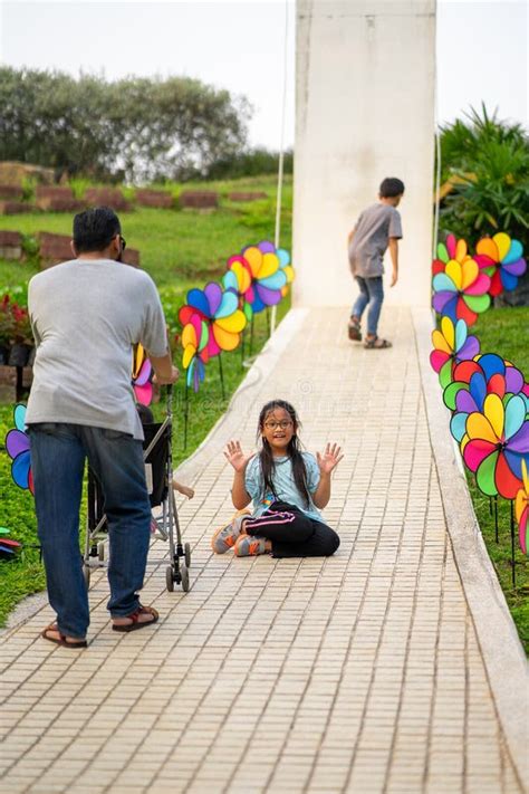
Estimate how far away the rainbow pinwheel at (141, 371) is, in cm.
890.6
